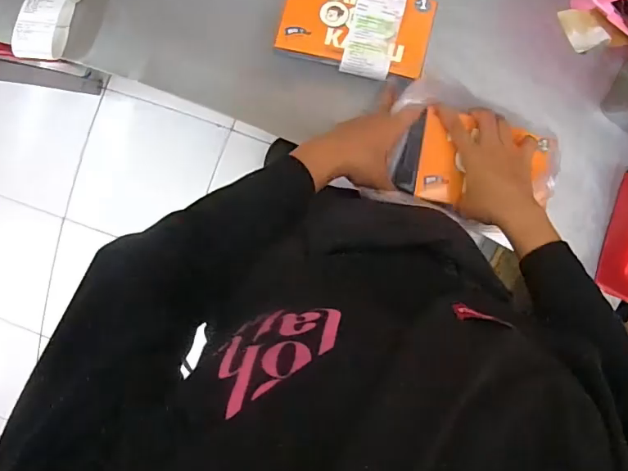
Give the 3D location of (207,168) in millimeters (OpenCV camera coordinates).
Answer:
(-307, -201, 1431)

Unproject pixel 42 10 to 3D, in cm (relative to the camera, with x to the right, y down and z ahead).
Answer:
(-34.3, -30.3, 53.1)

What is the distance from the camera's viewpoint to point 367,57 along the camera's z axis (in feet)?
1.878

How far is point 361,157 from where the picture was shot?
483 millimetres

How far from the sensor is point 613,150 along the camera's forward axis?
649 millimetres

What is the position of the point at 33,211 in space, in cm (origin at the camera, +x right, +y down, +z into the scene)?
(-88.3, -11.4, 141.8)

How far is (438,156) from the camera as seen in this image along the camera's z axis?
0.562 meters

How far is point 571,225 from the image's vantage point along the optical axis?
0.665 meters

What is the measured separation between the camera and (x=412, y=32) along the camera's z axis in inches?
22.47

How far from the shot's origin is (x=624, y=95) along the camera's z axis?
63.5cm

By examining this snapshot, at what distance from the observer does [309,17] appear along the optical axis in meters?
0.559

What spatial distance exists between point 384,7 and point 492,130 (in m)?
0.194

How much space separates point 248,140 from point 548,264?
1.093 m

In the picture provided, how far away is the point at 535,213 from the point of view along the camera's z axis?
0.490 m
